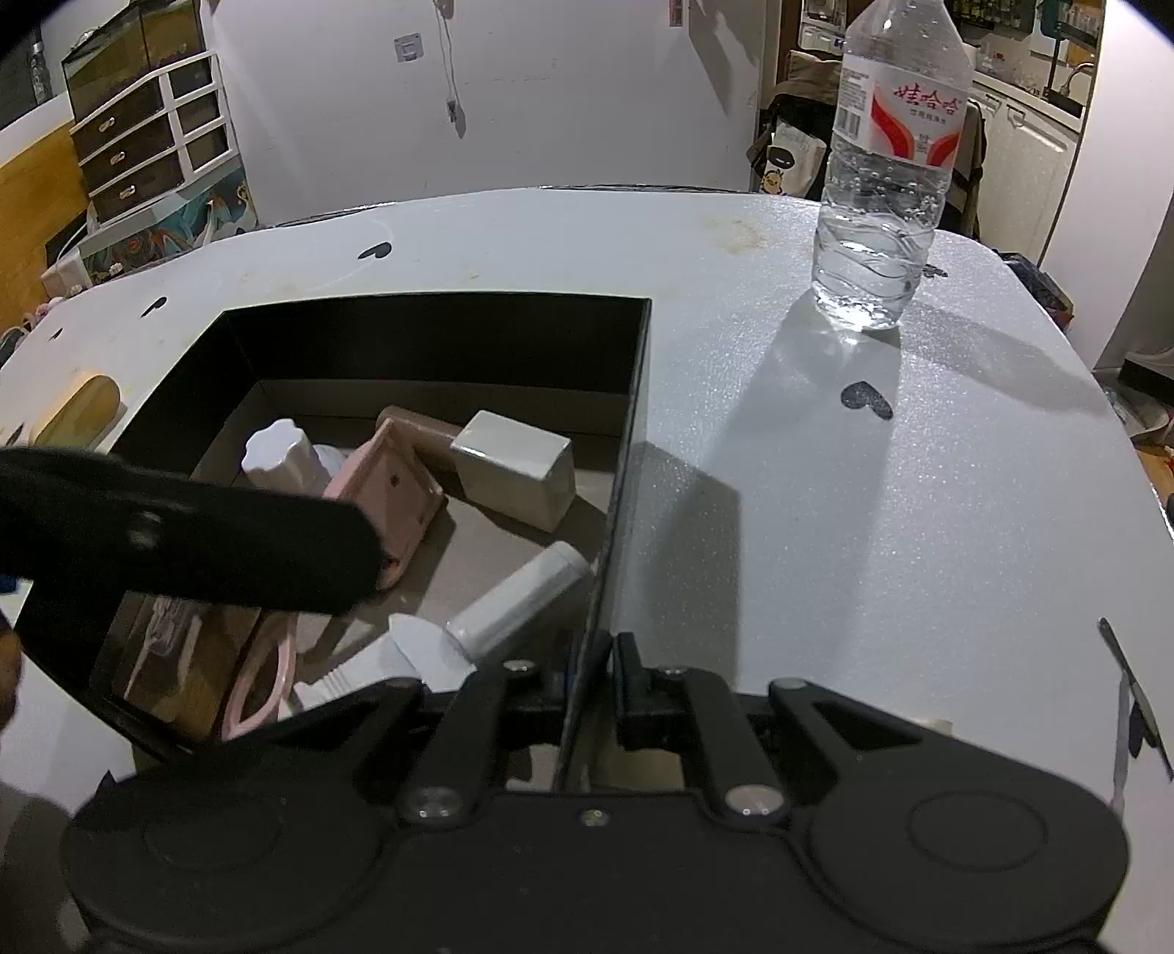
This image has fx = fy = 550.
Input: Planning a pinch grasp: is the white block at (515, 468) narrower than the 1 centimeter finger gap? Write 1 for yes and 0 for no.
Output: 0
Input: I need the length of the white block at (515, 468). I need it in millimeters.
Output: About 46 millimeters.
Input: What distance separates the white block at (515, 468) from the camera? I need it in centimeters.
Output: Approximately 17.6 centimeters.
